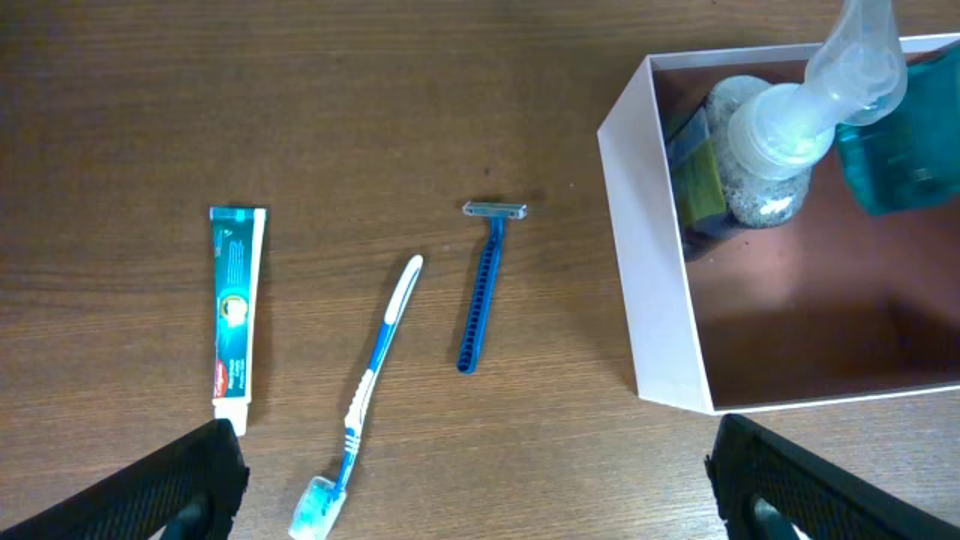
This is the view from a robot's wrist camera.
**Which direction and how far sideways to align the fingertips with the toothpaste tube seen at (237, 224), in centimeters? No need to be exact.**
16 cm to the left

**Compute the displacement from the fingertips to the toothbrush seen at (324, 495) in the end-effector frame. Answer in centimeters. No need to be exact.**
9 cm to the left, 18 cm down, 13 cm forward

**How far forward must the end effector still travel before its fingertips come level with the blue razor seen at (498, 212), in centimeters? No need to be exact.**
24 cm

**From the jaws, how far left or right is the blue razor seen at (498, 212), in centimeters? No need to be exact.**
1 cm to the right

**How far off is the toothpaste tube seen at (237, 224) from whoever took this picture, in centimeters? No need to be exact.**
32 cm

